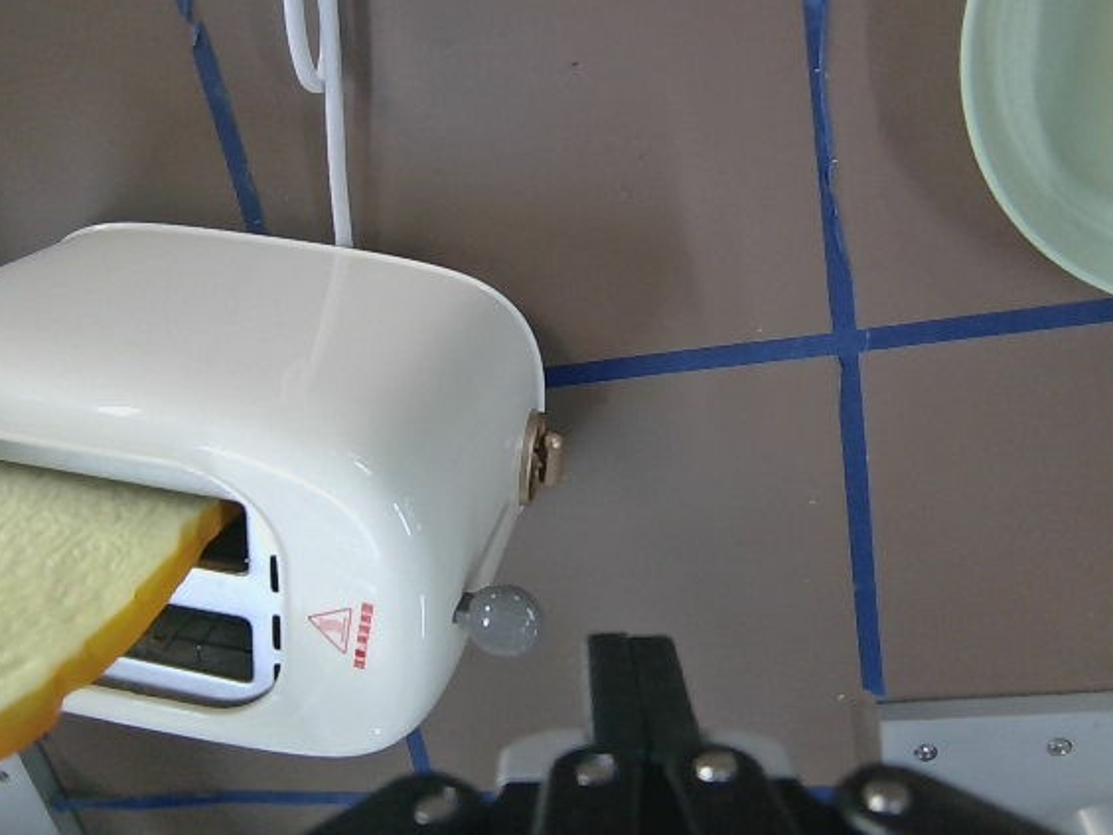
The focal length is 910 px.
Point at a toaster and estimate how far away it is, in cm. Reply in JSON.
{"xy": [259, 401], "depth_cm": 26.7}
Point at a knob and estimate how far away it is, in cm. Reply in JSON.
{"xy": [508, 616], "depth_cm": 28.0}
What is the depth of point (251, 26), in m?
0.370
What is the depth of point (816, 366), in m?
0.386
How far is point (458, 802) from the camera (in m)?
0.104
